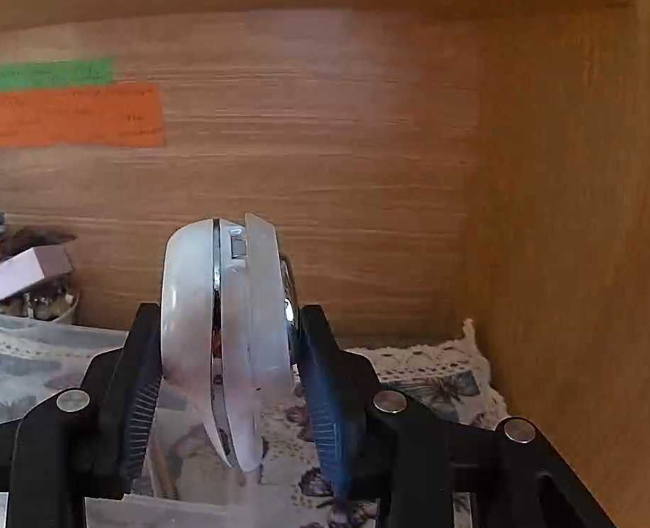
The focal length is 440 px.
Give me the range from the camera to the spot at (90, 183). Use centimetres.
around 39.5 centimetres
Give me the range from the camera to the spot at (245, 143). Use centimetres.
around 39.7 centimetres
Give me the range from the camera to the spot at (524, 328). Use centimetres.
around 33.1 centimetres
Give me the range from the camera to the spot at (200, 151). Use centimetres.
around 39.6 centimetres
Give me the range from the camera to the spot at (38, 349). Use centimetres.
around 35.3 centimetres
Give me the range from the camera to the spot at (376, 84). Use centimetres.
around 38.4 centimetres
